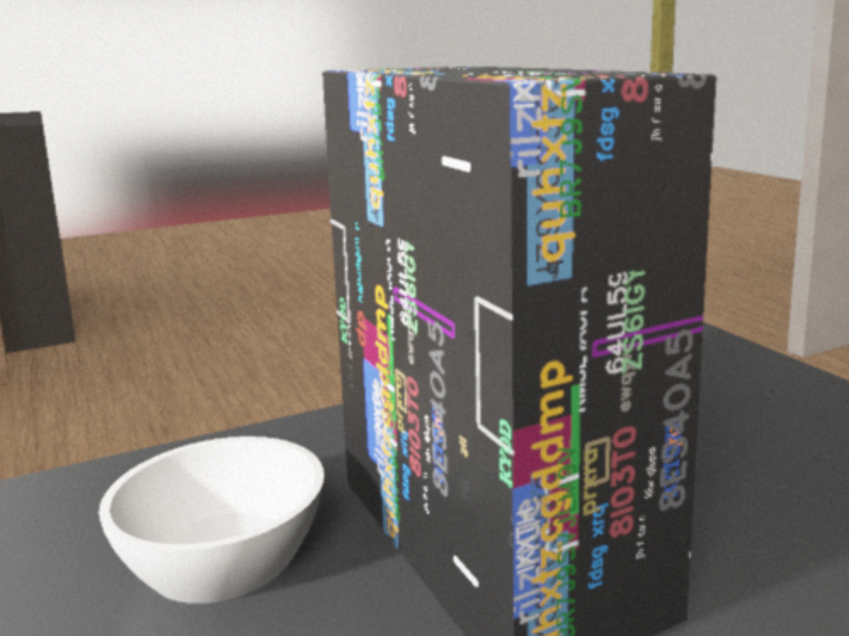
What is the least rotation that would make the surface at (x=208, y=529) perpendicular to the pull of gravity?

~0°.

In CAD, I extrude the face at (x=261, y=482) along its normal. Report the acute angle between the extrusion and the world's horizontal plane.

~25°.

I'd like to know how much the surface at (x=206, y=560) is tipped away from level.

~77°.

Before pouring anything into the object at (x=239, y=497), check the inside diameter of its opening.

~0.076 meters.

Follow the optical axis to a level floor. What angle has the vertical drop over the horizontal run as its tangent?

~19°.

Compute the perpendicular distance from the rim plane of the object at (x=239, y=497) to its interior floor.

~0.028 meters.

